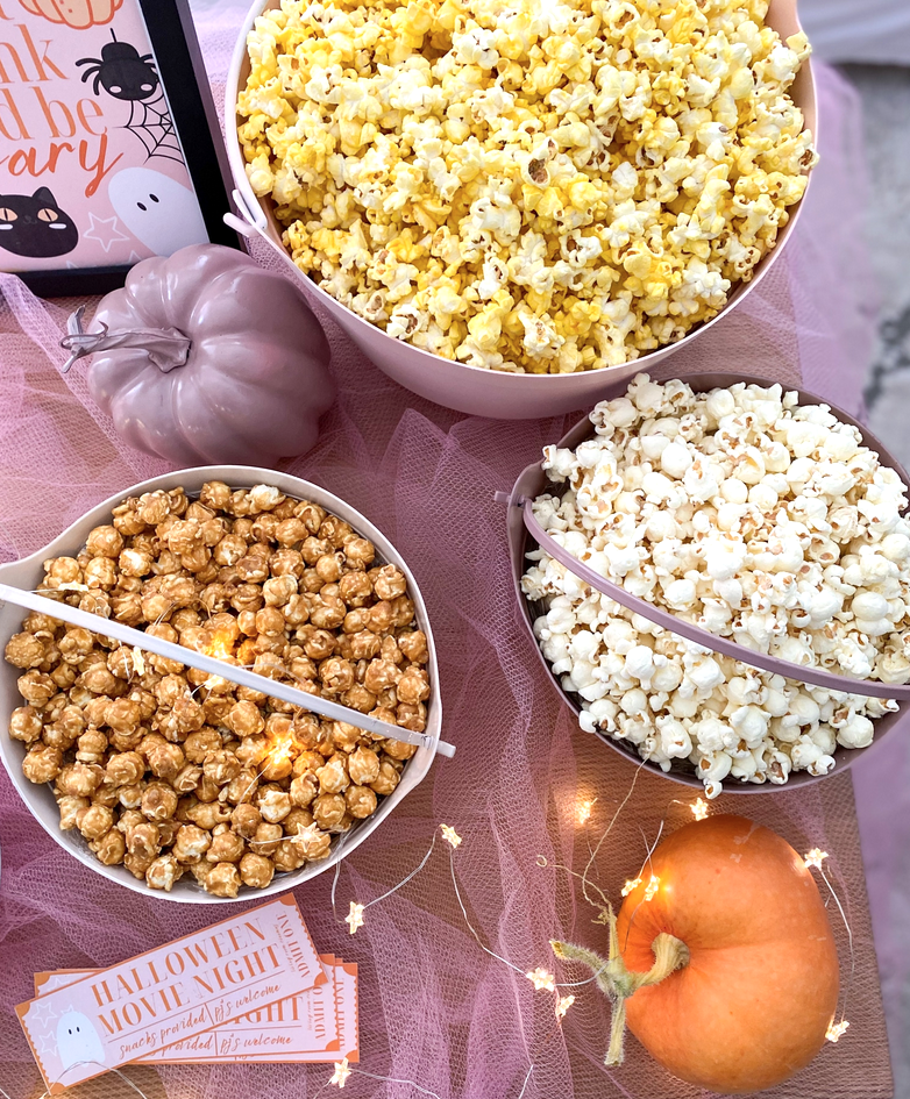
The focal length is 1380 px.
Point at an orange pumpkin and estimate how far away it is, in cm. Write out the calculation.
Location: (724, 958)
Opposite edges: (715, 816), (736, 1093)
Span in pixels = √((736 - 715)² + (1093 - 816)²) = 278 px
True span ≈ 12.6 cm
Depth = focal length · true span / span in pixels = 1380 · 12.6 / 278 = 62.5 cm
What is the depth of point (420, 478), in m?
0.70
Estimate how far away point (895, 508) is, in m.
0.60
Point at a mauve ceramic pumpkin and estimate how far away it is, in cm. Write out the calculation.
Location: (208, 361)
Opposite edges: (76, 321), (329, 402)
Span in pixels = √((329 - 76)² + (402 - 321)²) = 266 px
True span ≈ 12.4 cm
Depth = focal length · true span / span in pixels = 1380 · 12.4 / 266 = 64.3 cm
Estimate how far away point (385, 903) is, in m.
0.67
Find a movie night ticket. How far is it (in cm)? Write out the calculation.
Location: (254, 1027)
Opposite edges: (35, 994), (349, 1029)
Span in pixels = √((349 - 35)² + (1029 - 994)²) = 316 px
True span ≈ 14.9 cm
Depth = focal length · true span / span in pixels = 1380 · 14.9 / 316 = 65.1 cm
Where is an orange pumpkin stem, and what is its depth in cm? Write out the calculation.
Location: (624, 976)
Opposite edges: (604, 1063), (661, 932)
Span in pixels = √((661 - 604)² + (1063 - 932)²) = 143 px
True span ≈ 6.3 cm
Depth = focal length · true span / span in pixels = 1380 · 6.3 / 143 = 60.8 cm
